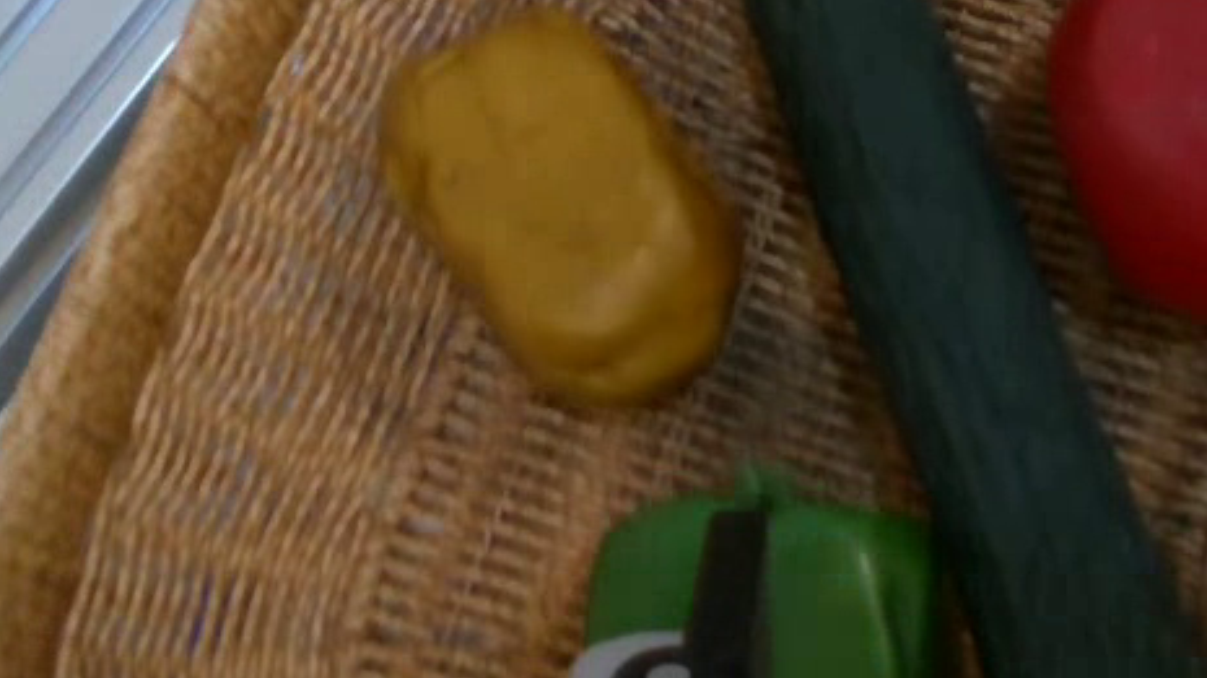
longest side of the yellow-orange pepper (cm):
8.4
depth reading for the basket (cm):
34.1
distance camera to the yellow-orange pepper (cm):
31.4
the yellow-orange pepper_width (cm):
5.2
